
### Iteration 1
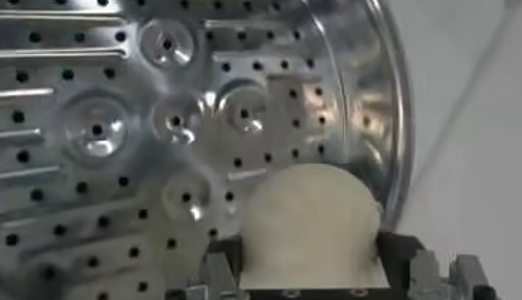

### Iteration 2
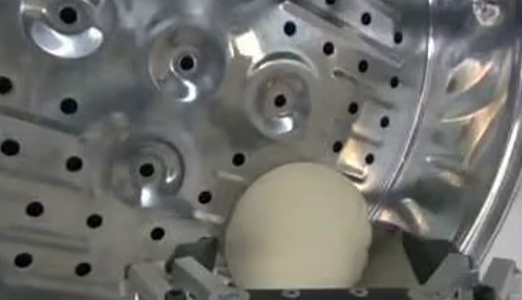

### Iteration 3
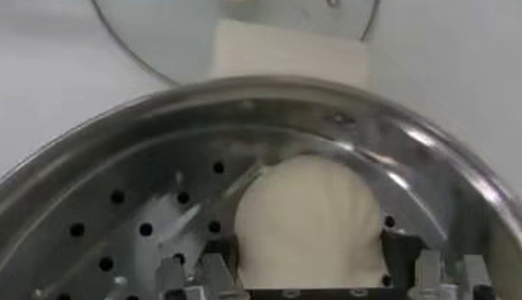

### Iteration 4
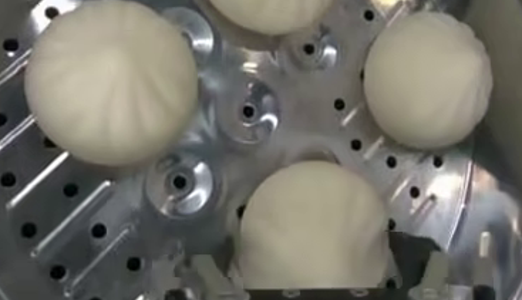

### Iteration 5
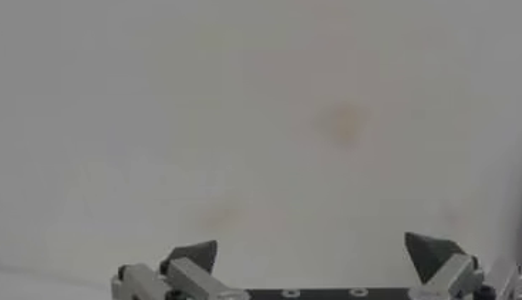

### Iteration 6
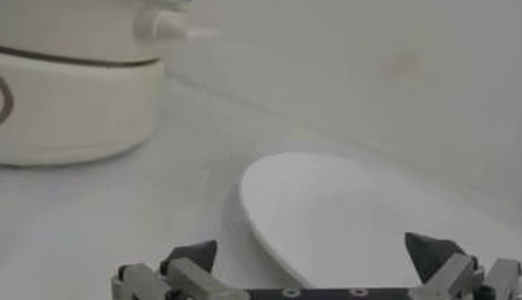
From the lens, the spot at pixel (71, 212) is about 335 mm away.
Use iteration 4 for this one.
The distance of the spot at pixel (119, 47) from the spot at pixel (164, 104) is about 30 mm.
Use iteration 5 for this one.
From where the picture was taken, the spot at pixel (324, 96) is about 719 mm away.
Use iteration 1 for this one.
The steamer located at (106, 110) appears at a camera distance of 300 mm.
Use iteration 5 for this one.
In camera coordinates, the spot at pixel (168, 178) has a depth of 727 mm.
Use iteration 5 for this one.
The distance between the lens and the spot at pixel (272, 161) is 726 mm.
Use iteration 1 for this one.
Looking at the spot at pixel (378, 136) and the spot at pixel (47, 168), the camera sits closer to the spot at pixel (47, 168).
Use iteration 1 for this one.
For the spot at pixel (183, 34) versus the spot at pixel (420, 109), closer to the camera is the spot at pixel (183, 34).
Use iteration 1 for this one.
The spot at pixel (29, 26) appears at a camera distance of 281 mm.
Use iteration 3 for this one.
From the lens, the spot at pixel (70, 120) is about 396 mm away.
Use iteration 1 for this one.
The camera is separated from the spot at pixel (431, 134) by 634 mm.
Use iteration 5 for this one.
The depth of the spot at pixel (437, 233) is 737 mm.
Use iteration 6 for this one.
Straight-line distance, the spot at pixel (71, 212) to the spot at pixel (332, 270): 191 mm.
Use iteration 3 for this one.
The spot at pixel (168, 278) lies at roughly 172 mm from the camera.
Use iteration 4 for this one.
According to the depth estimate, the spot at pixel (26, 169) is 225 mm from the camera.
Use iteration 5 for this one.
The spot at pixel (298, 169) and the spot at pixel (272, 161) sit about 42 mm from each other.
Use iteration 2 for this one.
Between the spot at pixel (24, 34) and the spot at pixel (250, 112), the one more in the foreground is the spot at pixel (24, 34).
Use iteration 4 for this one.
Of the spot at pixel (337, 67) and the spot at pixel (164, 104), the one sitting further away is the spot at pixel (337, 67).
